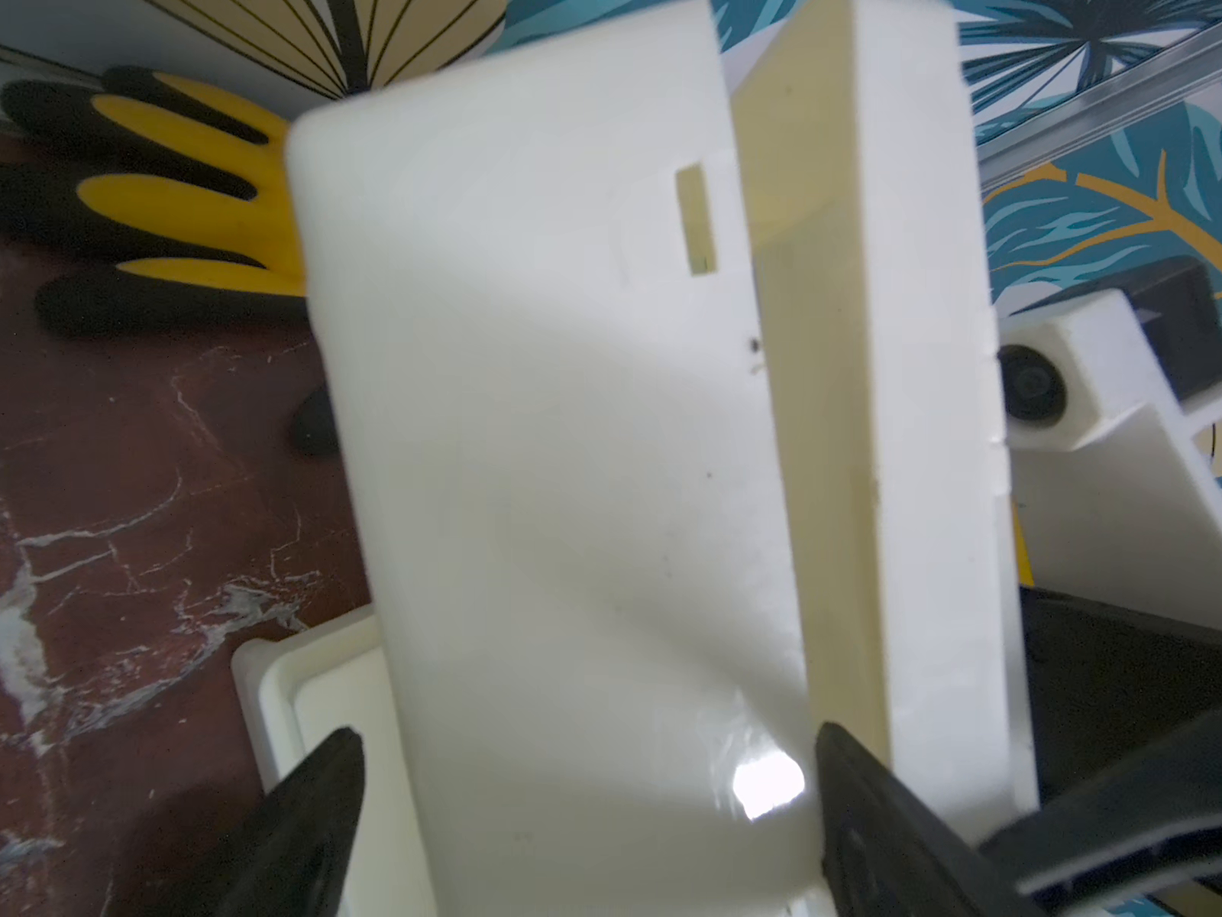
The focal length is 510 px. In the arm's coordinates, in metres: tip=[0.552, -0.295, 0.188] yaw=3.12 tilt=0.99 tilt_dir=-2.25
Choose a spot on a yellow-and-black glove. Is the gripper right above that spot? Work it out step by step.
Yellow-and-black glove: at (169, 198)
Going straight down, the gripper lands at: (582, 747)
Error right in the picture: about -0.073 m
Error up in the picture: about 0.155 m
Picture right, in the arm's axes = (cos(yaw), sin(yaw)) = (cos(3.12), sin(3.12)) = (-1.000, 0.022)
Picture up, in the arm's axes = (-sin(yaw), cos(yaw)) = (-0.022, -1.000)
Move = error right * picture right + error up * picture up = -0.073 * (-1.000, 0.022) + 0.155 * (-0.022, -1.000) = (0.070, -0.157) m
Goal = tip + move = (0.552, -0.295) + (0.070, -0.157) = (0.622, -0.452) m
Length of the move = sqrt(0.070^2 + (-0.157)^2) = 0.172 m
Lined up (within 0.02 m)? 0.172 >= 0.02, so no
